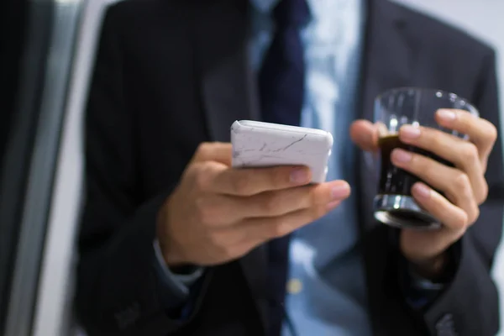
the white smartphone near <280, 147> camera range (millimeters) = 374
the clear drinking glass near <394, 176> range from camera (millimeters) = 485
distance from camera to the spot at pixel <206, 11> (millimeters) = 655
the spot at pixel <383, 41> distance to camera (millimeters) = 640
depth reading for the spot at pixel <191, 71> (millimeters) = 621
